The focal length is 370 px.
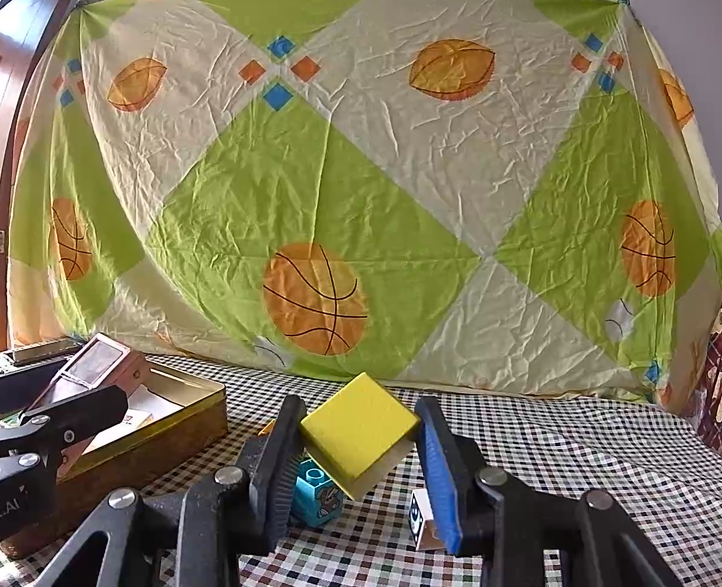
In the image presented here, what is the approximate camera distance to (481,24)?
472mm

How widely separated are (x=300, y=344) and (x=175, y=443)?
0.896 feet

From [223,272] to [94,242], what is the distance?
0.299 m

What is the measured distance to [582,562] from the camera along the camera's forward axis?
0.048 m

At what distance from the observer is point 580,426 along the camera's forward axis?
40.1 cm

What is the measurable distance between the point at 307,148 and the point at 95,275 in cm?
46.1

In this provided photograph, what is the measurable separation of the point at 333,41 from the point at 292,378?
21.59 inches

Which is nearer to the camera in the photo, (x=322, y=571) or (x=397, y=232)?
(x=322, y=571)

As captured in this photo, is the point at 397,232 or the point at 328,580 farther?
the point at 397,232

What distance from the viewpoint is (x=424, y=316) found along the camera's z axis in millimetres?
511

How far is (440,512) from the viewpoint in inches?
3.00

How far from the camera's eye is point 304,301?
1.710 ft

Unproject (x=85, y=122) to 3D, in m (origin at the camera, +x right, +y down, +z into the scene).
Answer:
(-0.570, -0.365, 0.537)

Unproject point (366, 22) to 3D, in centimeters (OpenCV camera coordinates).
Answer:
(1.1, -45.0, 48.3)

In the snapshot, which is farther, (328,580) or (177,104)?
(177,104)

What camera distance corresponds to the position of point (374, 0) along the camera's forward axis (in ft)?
1.568

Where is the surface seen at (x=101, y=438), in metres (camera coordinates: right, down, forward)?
(-0.227, 0.123, 0.241)

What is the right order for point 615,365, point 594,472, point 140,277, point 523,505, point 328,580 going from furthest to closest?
1. point 140,277
2. point 615,365
3. point 594,472
4. point 328,580
5. point 523,505

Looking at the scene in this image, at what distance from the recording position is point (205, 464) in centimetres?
28.7

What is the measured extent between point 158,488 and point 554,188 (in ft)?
2.004

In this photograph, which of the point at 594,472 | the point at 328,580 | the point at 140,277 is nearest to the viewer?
the point at 328,580

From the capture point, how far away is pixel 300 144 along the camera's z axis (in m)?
0.504

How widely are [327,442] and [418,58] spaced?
0.574m
